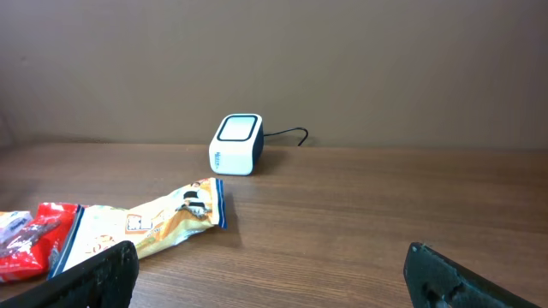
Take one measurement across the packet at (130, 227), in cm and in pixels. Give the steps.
Real span ≈ 20.6 cm
Edges: (66, 243), (224, 206)
Span in the image = sqrt((224 - 66)^2 + (243 - 206)^2) = 162 px
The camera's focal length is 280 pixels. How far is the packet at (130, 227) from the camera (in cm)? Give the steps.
Distance from the camera = focal length * real span / span in the image = 280 * 20.6 / 162 = 35.6 cm
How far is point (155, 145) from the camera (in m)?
0.734
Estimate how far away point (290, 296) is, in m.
0.289
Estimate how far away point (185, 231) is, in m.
0.368
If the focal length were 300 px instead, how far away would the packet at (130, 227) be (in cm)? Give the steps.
Distance from the camera = focal length * real span / span in the image = 300 * 20.6 / 162 = 38.1 cm
